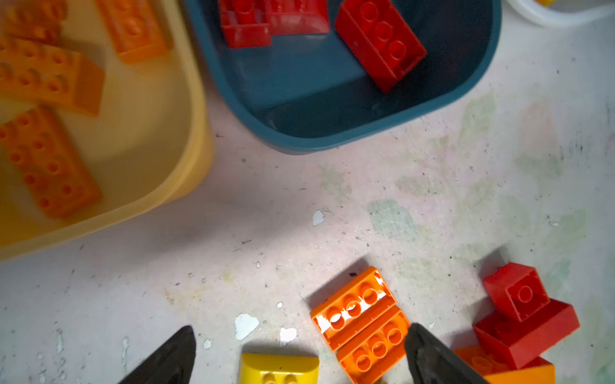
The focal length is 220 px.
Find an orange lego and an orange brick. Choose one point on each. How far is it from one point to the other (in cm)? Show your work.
Orange lego: pixel (349, 311), depth ≈ 17.7 cm
Orange brick: pixel (129, 16), depth ≈ 14.2 cm
Gap across the image ≈ 24.9 cm
Depth gap = 17.7 − 14.2 = 3.5 cm
Total distance = √(gap across the image² + depth gap²) = √(24.9² + 3.5²) = 25.1 cm
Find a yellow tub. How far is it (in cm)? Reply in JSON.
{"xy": [146, 146], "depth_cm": 15.8}
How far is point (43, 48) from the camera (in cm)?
13.1
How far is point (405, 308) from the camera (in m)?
0.193
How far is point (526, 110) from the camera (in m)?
0.206
